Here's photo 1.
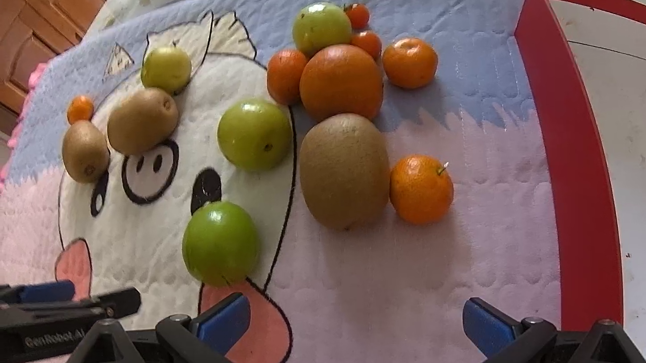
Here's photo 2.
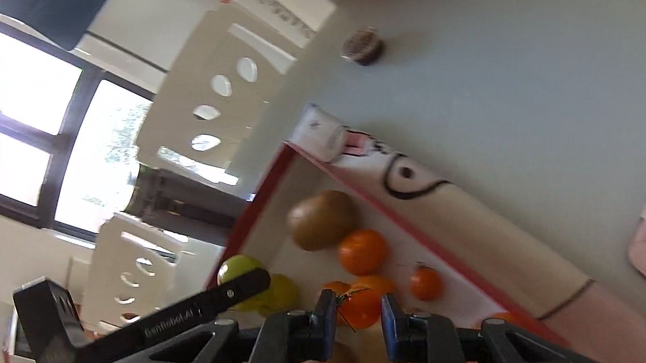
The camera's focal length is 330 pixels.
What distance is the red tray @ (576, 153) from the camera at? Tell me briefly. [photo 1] Depth: 15.6 cm.
